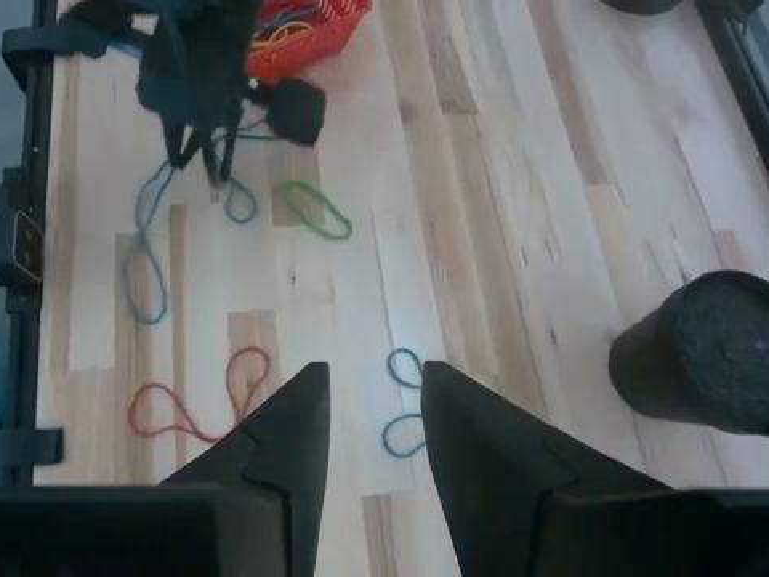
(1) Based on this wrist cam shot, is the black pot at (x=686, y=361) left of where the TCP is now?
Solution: No.
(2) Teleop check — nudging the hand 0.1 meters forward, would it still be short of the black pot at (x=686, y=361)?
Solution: Yes.
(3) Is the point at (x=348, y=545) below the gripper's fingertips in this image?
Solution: Yes.
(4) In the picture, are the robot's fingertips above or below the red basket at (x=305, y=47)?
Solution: Below.
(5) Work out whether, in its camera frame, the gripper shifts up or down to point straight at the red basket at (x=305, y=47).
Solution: up
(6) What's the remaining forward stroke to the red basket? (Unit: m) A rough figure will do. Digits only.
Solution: 0.43
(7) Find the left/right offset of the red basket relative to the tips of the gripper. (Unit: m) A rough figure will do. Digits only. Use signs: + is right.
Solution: -0.03
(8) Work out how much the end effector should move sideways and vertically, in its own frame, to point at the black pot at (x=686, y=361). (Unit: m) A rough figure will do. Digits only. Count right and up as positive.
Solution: 0.24, -0.12
